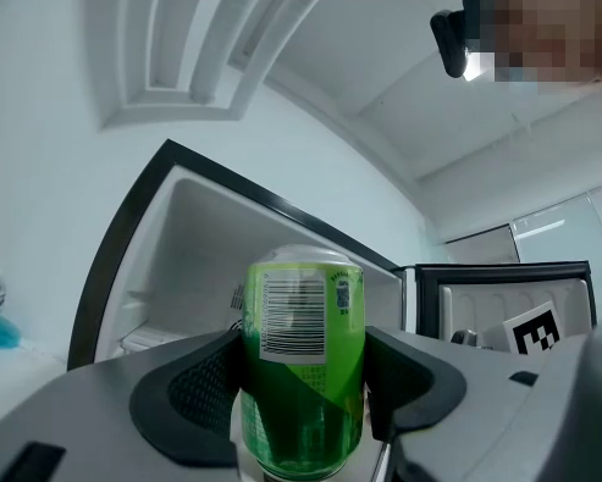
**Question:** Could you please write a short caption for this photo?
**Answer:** A gripper holds a drink can in front of an open white compartment with a dark rim.

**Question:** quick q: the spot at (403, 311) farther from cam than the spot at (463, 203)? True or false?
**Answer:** False

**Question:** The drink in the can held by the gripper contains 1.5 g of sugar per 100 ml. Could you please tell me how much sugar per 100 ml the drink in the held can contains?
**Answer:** The drink in the held can contains 1.5 g of sugar per 100 ml.

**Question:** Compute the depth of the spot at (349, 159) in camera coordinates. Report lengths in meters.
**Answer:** 1.367 m

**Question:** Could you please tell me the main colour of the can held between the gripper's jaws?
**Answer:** Green

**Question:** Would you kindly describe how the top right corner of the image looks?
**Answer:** Partly pixelated

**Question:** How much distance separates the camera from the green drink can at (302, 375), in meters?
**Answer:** 0.078 m

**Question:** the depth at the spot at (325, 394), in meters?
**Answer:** 0.076 m

